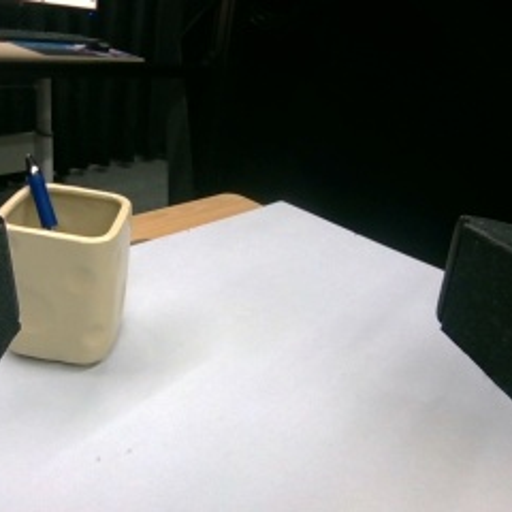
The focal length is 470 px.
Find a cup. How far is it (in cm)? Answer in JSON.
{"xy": [65, 276], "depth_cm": 29.4}
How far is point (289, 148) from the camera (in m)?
1.354
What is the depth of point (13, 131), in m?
2.096
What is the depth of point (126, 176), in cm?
262.3
